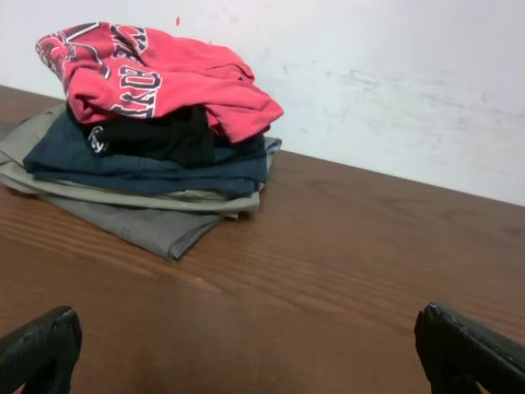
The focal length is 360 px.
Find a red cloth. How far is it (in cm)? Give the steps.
Location: (136, 72)
Edge pixels: (49, 67), (265, 93)
Apparent size = sqrt((265 - 49)**2 + (93 - 67)**2) = 218 px
Real size ~ 21.8 cm
Depth = focal length * real size / apparent size = 360 * 21.8 / 218 = 36.0 cm
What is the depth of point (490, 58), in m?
0.497
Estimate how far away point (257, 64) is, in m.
0.545
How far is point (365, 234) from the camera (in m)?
0.441
